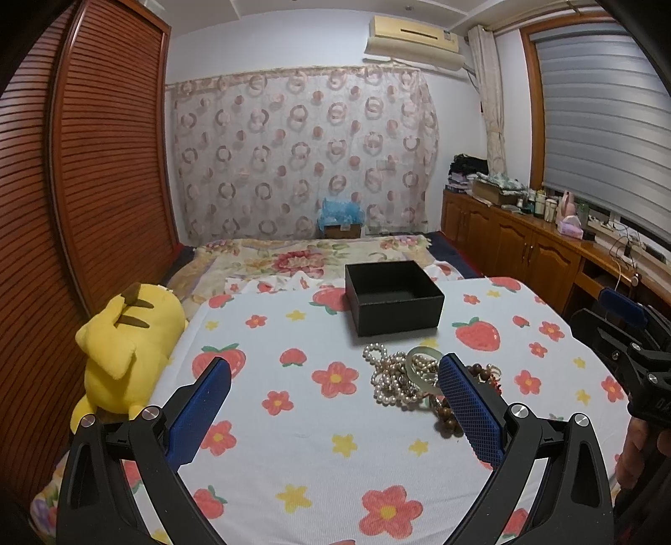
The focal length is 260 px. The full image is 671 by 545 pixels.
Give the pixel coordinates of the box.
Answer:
(394, 297)

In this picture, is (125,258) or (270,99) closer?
(125,258)

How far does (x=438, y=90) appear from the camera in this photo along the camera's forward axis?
1697 millimetres

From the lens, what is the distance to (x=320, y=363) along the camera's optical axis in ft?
1.049

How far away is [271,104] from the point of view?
5.471 ft

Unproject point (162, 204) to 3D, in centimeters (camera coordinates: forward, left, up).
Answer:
(102.3, 85.8, 40.2)

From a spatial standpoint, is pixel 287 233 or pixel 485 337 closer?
pixel 485 337

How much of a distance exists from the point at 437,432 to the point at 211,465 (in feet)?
0.759

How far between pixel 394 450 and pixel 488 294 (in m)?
0.371

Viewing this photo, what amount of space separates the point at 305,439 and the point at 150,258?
1.101 meters

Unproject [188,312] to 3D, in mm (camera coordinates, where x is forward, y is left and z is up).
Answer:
(790, 508, -93)

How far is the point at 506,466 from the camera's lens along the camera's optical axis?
41mm

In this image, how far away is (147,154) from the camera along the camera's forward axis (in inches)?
32.78

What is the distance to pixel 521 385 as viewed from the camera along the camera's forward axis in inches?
9.94

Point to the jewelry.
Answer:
[424,380]

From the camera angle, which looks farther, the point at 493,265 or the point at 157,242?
the point at 493,265

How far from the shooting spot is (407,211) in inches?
86.03

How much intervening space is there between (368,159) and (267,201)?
92.2cm

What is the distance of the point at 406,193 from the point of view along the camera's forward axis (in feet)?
6.936
